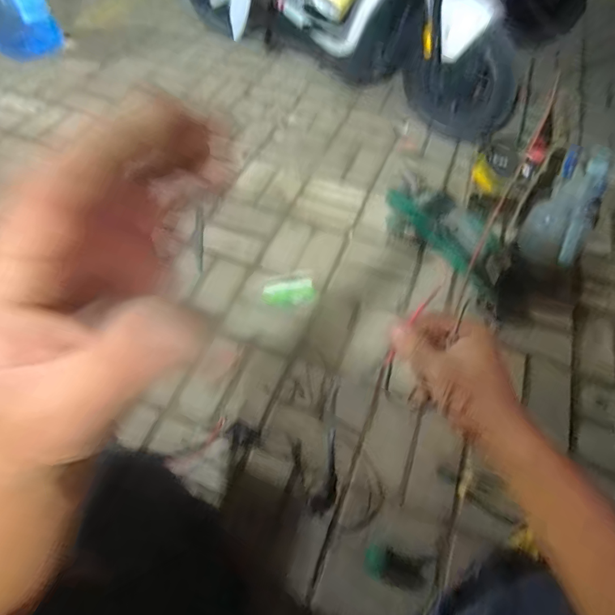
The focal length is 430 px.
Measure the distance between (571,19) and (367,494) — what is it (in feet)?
6.434

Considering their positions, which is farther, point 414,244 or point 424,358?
point 414,244

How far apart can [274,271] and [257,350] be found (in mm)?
214

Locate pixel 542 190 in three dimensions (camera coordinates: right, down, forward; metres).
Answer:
(0.568, -0.284, 0.976)

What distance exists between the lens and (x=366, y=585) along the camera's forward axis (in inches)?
29.19

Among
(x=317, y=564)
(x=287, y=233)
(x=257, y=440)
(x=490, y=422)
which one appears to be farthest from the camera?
(x=287, y=233)

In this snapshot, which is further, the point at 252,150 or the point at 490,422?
the point at 252,150

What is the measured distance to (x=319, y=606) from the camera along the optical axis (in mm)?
733

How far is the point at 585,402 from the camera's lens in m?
0.876

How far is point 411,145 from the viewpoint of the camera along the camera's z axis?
1.359 meters

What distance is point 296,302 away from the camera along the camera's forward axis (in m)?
1.012

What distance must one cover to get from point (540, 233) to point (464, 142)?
0.448 metres

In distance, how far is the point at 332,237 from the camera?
1139mm

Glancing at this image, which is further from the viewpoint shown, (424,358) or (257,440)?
(257,440)

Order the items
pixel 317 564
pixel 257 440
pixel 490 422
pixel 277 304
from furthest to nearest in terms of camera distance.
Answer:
1. pixel 277 304
2. pixel 257 440
3. pixel 317 564
4. pixel 490 422

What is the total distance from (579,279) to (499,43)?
0.643 m

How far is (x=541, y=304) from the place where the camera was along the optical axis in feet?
3.212

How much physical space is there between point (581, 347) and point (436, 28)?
0.904 metres

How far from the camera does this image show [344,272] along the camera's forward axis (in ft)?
3.498

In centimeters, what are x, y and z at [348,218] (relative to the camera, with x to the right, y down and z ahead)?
(11.6, -25.2, 117.3)

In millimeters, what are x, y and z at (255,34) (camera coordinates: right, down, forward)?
(-203, -1065, 1594)

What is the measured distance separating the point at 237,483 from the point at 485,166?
0.978 metres

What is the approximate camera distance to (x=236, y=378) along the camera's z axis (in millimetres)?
928
